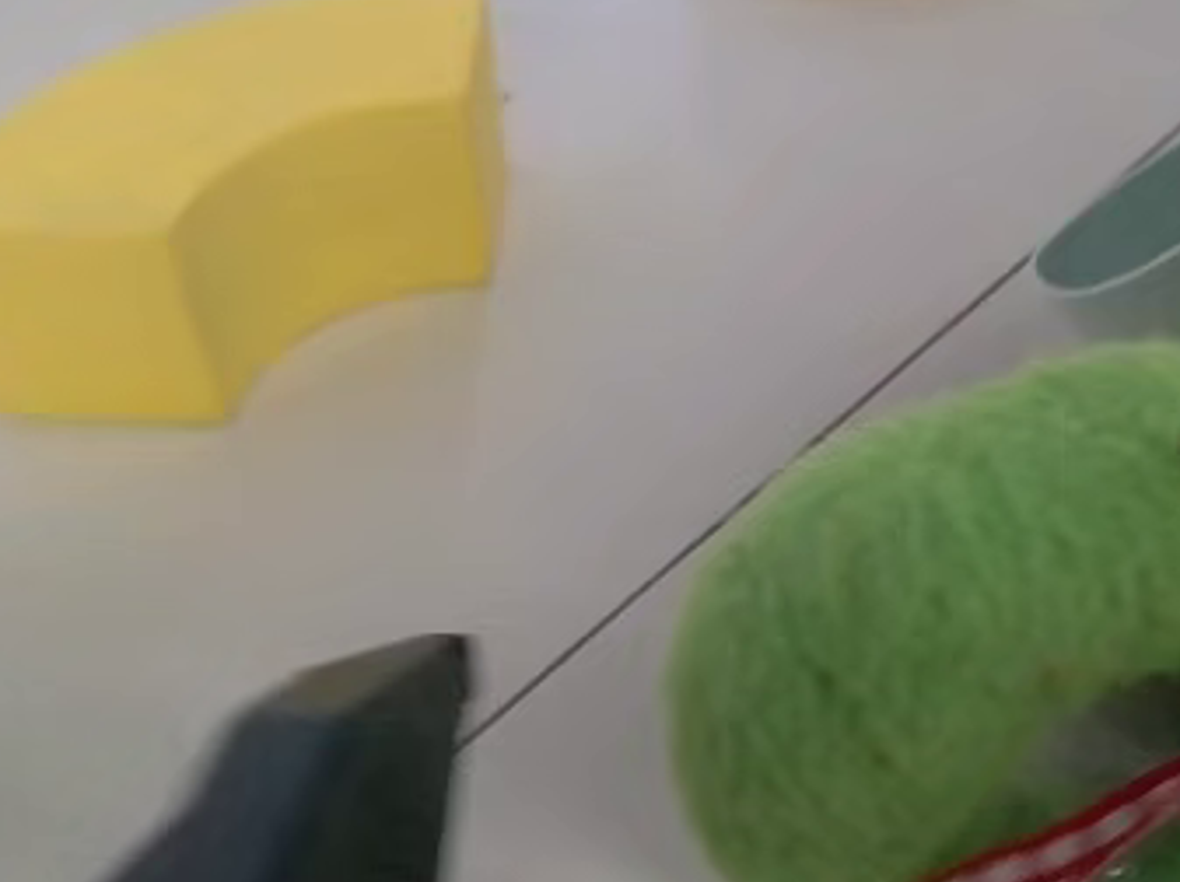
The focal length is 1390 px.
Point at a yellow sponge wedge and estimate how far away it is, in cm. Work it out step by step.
Position in the image: (281, 162)
Opposite edges: (160, 36), (296, 339)
Size in pixels = √((296 - 160)² + (339 - 36)²) = 332 px
Physical size ≈ 6.6 cm
Depth = focal length · physical size / size in pixels = 1390 · 6.6 / 332 = 27.6 cm
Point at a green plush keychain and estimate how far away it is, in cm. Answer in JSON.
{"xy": [975, 617], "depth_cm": 8.6}
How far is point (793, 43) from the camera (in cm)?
37.9
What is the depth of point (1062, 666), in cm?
8.6
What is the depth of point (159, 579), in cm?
25.1
